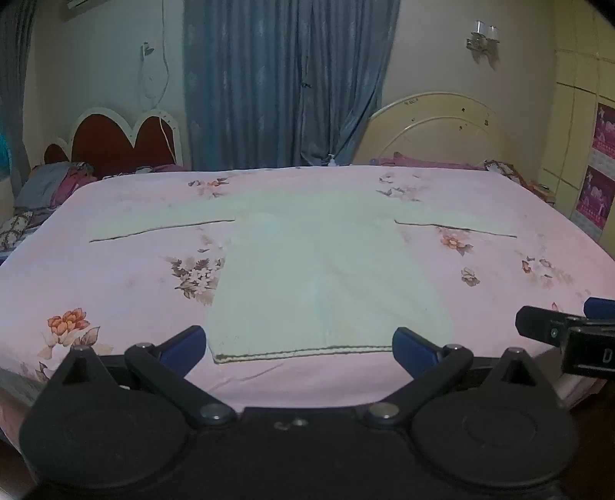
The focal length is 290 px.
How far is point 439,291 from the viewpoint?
45.7cm

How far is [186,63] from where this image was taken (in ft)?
5.109

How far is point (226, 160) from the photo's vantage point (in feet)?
6.366

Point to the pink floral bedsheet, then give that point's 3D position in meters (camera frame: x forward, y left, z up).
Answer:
(115,269), at (0.489, 0.372, -0.017)

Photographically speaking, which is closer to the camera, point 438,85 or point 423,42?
point 423,42

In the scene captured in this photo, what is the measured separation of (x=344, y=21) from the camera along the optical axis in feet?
4.762

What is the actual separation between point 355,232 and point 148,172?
1834 millimetres

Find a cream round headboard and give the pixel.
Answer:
(438, 130)

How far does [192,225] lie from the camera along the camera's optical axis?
637 millimetres

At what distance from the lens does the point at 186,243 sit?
57.4 centimetres

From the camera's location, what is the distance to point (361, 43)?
1.543 meters

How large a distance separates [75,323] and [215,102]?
1818 millimetres

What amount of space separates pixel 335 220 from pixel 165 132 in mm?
1797

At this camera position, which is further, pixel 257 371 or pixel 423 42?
pixel 423 42

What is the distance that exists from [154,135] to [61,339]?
6.430 ft

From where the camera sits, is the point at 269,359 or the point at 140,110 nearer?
the point at 269,359

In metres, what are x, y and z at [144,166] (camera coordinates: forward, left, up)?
(1.884, 1.203, 0.729)

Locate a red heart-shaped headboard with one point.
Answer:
[123, 142]

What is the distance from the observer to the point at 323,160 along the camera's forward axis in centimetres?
201.1

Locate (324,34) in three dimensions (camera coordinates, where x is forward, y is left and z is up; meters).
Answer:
(1.505, -0.163, 1.555)
